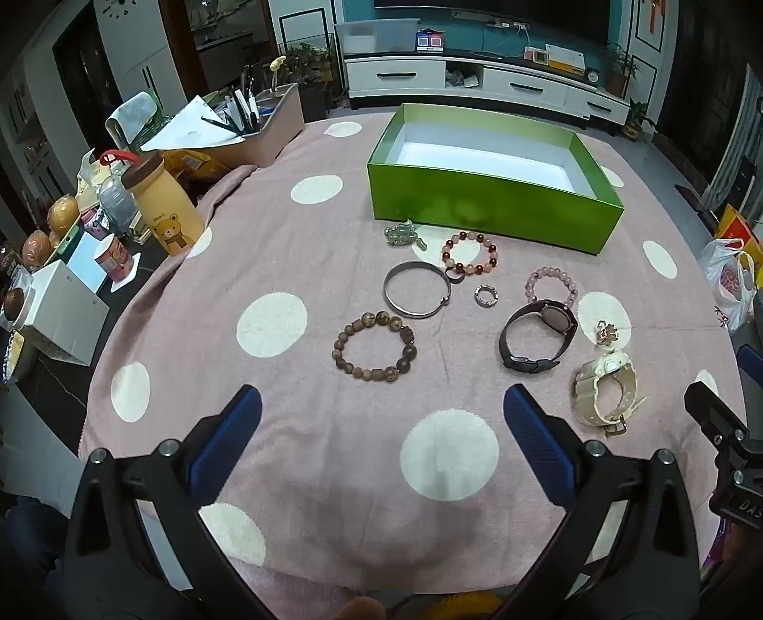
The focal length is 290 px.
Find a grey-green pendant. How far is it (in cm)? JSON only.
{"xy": [403, 232], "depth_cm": 29.5}
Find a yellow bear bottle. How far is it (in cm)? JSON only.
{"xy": [165, 205], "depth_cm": 27.5}
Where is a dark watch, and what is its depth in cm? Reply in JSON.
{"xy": [537, 341], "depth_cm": 22.8}
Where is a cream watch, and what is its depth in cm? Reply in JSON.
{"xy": [607, 394], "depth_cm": 19.2}
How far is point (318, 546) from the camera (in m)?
0.151
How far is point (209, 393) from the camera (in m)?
0.220
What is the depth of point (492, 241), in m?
0.296
